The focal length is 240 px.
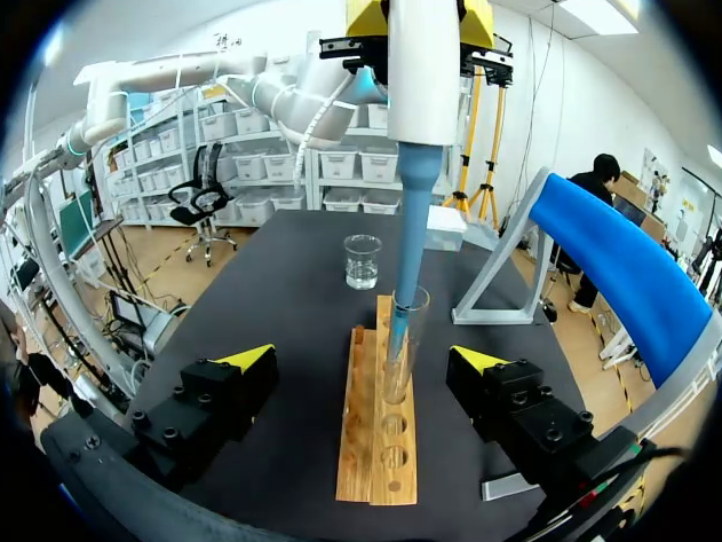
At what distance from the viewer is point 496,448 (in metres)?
0.199

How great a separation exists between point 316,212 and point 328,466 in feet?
2.200

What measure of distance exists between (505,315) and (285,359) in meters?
0.368

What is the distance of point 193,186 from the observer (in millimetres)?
1679

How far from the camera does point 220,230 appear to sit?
2229 mm

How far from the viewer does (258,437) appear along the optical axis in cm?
21.7

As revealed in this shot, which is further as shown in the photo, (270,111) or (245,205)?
(245,205)

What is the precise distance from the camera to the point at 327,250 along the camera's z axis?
1.808ft

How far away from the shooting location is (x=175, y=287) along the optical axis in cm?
151.6

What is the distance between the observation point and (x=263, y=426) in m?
0.230

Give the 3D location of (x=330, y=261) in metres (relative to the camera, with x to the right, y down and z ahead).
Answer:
(-0.066, -0.020, 0.515)

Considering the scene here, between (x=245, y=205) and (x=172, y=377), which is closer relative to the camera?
(x=172, y=377)

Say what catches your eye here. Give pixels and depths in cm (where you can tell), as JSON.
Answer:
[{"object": "rack", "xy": [377, 456], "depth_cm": 14.9}, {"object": "glass test tube", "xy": [402, 346]}]

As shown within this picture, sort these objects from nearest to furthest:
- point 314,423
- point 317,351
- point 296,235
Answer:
point 314,423 → point 317,351 → point 296,235

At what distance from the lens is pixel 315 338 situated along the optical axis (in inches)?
13.79

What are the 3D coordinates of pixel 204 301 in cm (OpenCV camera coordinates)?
(-30.2, 6.1, 39.2)

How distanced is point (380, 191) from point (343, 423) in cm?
206.8

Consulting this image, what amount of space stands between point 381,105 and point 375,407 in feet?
5.861
